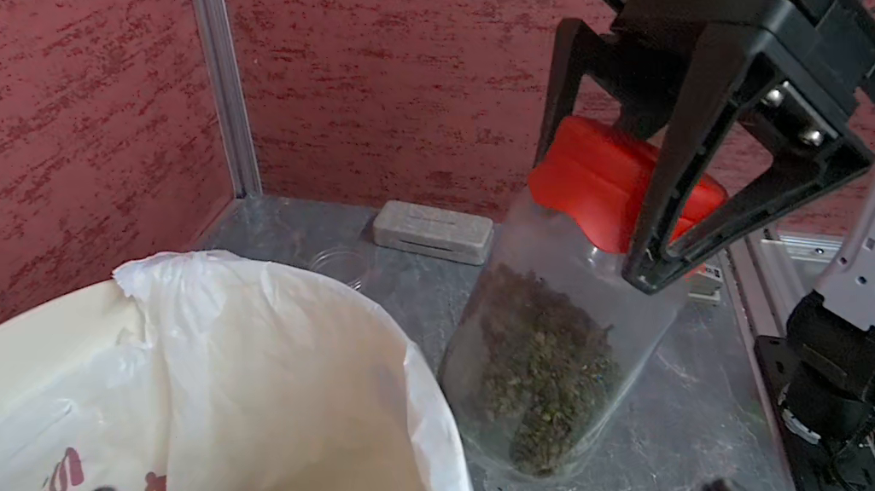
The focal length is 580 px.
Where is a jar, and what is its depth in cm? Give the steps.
Position in the image: (558, 334)
Opposite edges: (488, 260), (652, 352)
Size in the image = √((652 - 488)² + (352 - 260)²) = 188 px
Actual size ≈ 6.8 cm
Depth = focal length × actual size / size in the image = 580 × 6.8 / 188 = 21.0 cm
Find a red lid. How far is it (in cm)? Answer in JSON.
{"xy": [592, 175], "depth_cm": 20.2}
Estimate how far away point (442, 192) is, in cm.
91.4
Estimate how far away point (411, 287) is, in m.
0.74
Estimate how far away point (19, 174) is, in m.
0.57
